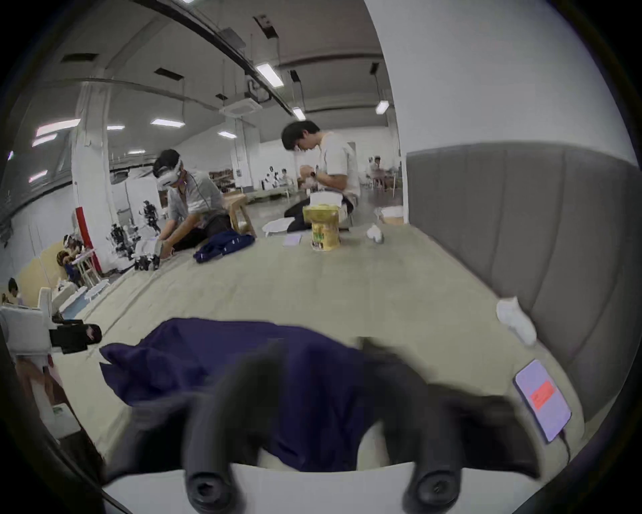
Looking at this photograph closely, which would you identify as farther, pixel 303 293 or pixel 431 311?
pixel 303 293

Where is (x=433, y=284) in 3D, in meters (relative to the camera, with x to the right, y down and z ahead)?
(0.297, 0.070, 0.443)

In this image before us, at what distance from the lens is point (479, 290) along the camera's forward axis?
37.3 centimetres

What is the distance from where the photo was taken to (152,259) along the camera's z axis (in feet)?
2.755

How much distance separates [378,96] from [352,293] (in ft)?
32.464

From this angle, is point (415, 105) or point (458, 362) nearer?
point (458, 362)

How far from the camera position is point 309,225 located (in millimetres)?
1148

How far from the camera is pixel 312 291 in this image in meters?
0.498

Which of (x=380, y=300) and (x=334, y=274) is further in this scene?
(x=334, y=274)

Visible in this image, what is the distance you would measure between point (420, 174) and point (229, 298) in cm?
86.6

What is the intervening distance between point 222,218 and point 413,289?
1.377m

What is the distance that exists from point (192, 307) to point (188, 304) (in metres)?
0.030

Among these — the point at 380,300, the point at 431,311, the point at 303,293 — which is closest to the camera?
the point at 431,311

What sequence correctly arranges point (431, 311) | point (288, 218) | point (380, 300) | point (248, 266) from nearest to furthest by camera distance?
point (431, 311) → point (380, 300) → point (248, 266) → point (288, 218)

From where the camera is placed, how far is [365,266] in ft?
1.932

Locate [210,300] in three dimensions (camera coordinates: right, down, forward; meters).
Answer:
(-0.336, 0.130, 0.506)

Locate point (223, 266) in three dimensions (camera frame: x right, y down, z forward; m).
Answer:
(-0.413, 0.037, 0.736)

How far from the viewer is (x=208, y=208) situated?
1.197 metres

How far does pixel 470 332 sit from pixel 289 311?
1.312 feet

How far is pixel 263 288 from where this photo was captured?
54.1 centimetres

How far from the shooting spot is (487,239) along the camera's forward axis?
1.208ft

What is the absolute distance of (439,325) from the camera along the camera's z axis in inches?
12.56

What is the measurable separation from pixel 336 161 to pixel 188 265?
1013mm
